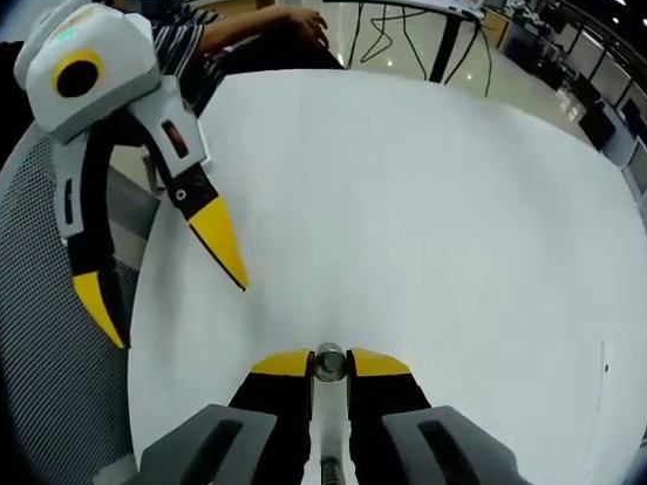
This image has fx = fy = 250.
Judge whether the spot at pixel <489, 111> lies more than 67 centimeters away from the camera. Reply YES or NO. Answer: NO
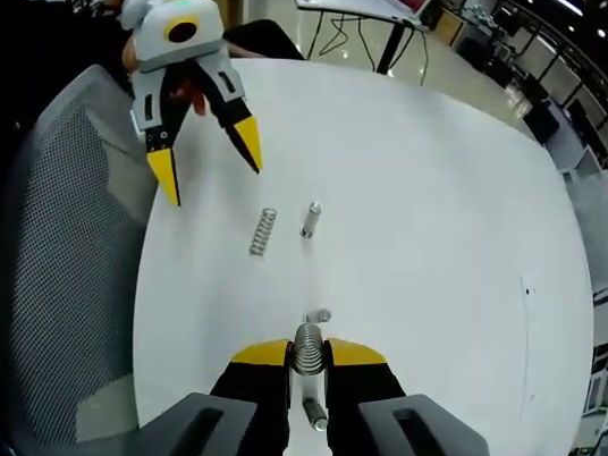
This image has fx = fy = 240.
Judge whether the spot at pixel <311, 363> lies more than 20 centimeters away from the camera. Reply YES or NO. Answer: NO
